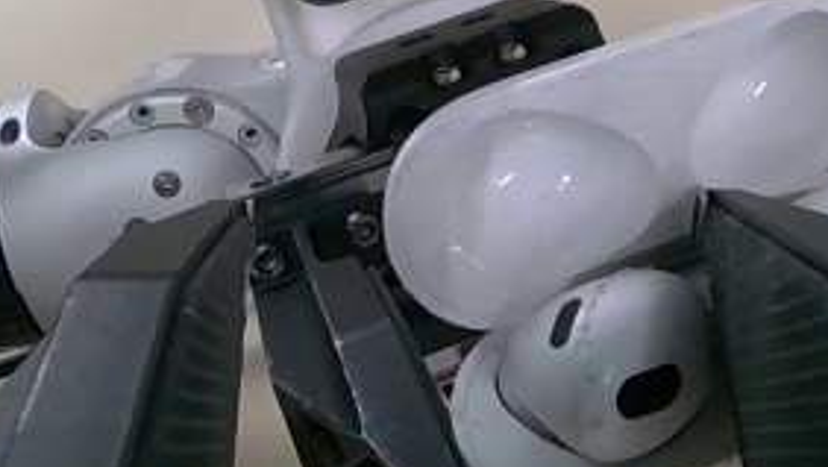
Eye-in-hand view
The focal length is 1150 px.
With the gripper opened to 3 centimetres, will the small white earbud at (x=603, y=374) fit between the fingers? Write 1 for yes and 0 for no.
1
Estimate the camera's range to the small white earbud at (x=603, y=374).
Depth: 9.5 centimetres.
